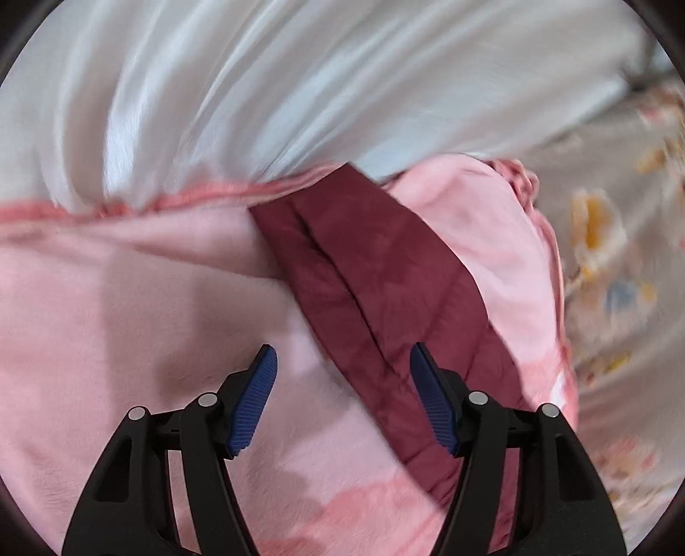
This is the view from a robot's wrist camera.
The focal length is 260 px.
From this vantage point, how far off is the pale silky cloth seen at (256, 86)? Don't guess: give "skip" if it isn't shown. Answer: Depth: 9.8 cm.
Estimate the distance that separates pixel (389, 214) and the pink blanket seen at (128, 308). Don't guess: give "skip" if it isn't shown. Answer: Approximately 15.9 cm.
